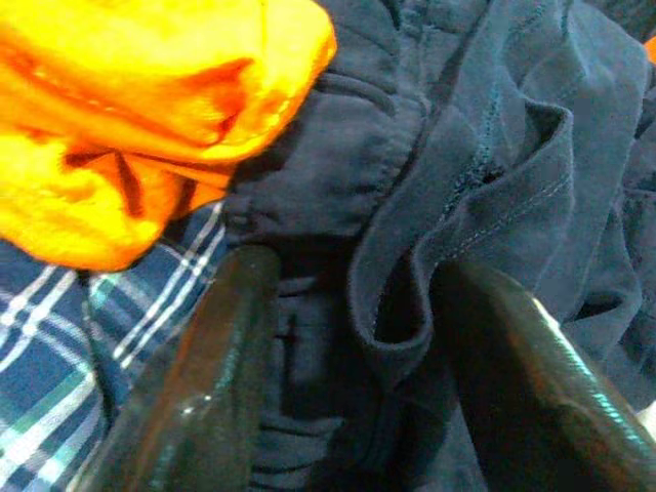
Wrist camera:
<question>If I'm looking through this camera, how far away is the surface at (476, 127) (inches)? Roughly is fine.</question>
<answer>4 in</answer>
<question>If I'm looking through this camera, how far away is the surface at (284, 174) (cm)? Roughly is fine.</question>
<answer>9 cm</answer>
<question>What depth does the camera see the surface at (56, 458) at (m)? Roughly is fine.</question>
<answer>0.08 m</answer>
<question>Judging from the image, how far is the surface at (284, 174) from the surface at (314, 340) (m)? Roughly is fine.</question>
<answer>0.04 m</answer>
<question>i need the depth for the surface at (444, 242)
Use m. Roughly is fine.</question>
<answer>0.10 m</answer>
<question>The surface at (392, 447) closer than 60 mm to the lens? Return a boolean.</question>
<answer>false</answer>
